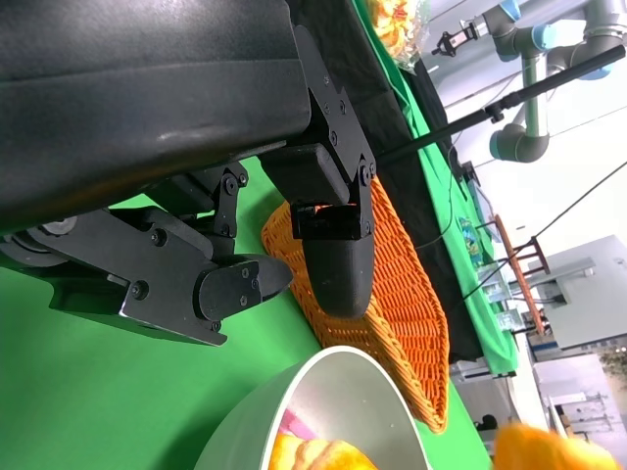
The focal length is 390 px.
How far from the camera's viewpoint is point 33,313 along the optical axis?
0.185 m

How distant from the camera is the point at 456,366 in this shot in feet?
3.326

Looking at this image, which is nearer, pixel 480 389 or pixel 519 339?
pixel 519 339

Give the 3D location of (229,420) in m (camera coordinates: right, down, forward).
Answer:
(-0.049, 0.099, 0.204)

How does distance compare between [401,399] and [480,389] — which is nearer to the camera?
[401,399]

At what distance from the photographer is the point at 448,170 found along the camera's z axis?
1.010 m

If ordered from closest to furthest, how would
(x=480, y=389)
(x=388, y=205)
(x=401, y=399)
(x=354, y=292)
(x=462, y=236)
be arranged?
(x=354, y=292)
(x=401, y=399)
(x=388, y=205)
(x=462, y=236)
(x=480, y=389)

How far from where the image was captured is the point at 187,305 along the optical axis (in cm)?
11.2

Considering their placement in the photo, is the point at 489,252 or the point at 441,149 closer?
the point at 441,149

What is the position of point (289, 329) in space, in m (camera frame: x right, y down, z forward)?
(-0.029, 0.086, 0.355)

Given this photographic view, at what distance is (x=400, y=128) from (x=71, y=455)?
79.9 centimetres

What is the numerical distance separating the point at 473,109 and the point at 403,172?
100.4 centimetres

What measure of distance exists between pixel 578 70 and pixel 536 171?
3.777 ft

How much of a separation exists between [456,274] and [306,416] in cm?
71.2

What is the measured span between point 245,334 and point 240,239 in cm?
8.5

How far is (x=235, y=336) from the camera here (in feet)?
0.965

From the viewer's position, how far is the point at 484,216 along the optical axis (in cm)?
142.1

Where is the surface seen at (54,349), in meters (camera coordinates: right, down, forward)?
(-0.131, 0.056, 0.187)

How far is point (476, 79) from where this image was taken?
1601mm

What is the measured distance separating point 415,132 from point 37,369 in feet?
2.673

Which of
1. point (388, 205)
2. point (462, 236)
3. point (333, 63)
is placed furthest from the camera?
point (462, 236)

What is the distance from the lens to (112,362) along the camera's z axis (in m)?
0.208

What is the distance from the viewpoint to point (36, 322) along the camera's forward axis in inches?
7.28
